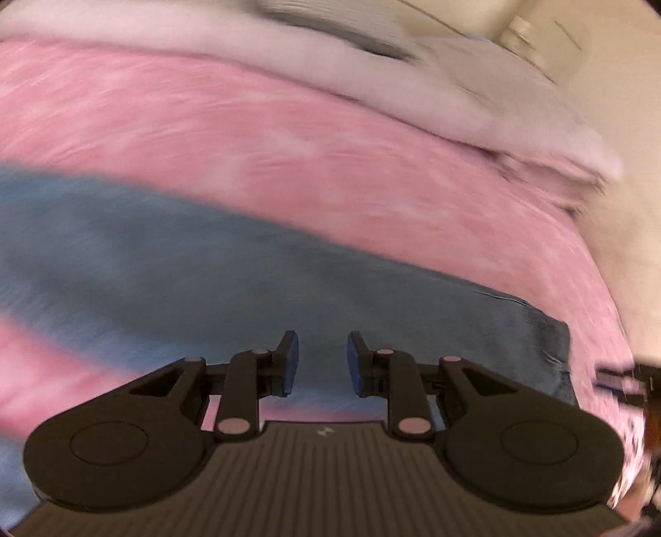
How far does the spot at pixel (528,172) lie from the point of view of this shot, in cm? Estimated at 70.9 centimeters.
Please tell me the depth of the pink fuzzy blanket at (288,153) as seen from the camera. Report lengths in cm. Somewhere near 42.3 centimeters.
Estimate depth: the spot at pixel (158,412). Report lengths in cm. Approximately 6.2 centimeters.
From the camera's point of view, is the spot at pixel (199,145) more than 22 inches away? nope
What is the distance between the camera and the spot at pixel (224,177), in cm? Its depth is about 35.3 centimeters.
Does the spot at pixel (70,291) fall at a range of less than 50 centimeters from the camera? yep
